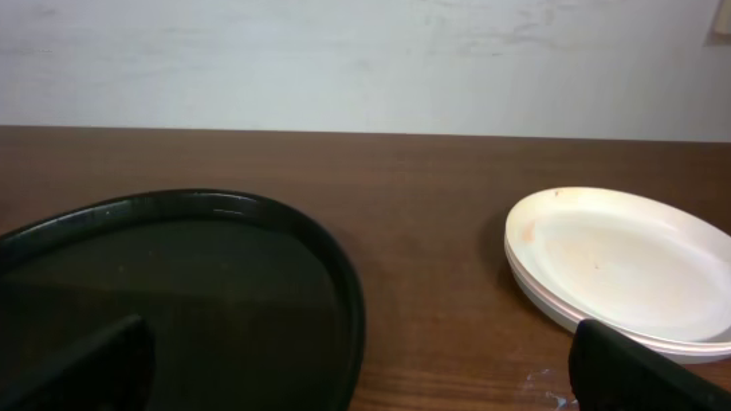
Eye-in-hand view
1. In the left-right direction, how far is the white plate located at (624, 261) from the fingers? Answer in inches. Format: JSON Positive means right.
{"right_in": 8.7}
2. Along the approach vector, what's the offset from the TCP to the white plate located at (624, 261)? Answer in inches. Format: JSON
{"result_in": 9.2}
